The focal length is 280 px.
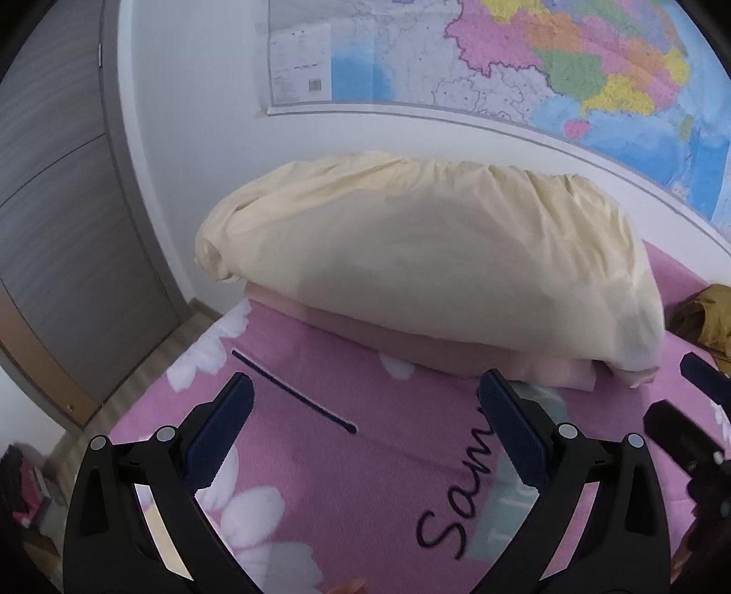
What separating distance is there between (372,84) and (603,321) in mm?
375

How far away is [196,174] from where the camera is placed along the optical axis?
59.3 centimetres

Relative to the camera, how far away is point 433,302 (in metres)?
0.158

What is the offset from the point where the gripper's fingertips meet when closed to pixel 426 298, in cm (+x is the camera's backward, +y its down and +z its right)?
(-2.9, -3.3, 3.6)

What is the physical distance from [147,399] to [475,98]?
18.04 inches

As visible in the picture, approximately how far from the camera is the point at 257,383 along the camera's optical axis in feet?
0.617

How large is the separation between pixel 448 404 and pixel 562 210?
18.6 centimetres

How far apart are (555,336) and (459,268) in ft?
0.233

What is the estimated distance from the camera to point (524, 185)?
0.211m

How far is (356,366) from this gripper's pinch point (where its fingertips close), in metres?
0.071

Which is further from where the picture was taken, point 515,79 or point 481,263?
point 515,79

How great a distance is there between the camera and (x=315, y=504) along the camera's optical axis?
128mm

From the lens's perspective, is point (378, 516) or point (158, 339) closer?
point (378, 516)

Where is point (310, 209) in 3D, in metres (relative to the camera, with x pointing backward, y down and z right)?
(-0.241, -0.077, -0.049)

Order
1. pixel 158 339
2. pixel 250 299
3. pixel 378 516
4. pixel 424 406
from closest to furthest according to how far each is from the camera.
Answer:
pixel 378 516 → pixel 424 406 → pixel 250 299 → pixel 158 339

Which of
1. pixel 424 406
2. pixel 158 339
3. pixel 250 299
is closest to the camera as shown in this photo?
pixel 424 406

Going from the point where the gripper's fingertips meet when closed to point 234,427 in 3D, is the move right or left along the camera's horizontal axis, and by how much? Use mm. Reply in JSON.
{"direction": "left", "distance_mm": 47}

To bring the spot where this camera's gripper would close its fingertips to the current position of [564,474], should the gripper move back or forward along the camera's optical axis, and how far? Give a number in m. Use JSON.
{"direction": "back", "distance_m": 0.084}

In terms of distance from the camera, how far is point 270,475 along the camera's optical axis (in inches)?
5.48

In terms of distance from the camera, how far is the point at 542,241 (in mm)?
168

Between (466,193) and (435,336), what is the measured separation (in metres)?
0.121

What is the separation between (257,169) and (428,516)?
584 millimetres

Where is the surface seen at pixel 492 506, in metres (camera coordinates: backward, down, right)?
(-0.121, 0.127, 0.077)

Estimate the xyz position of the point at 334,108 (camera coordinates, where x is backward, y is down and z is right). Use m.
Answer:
(-0.350, -0.277, -0.045)

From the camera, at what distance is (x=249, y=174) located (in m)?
0.510

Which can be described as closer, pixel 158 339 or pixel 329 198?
pixel 329 198

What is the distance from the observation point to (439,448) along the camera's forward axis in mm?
154
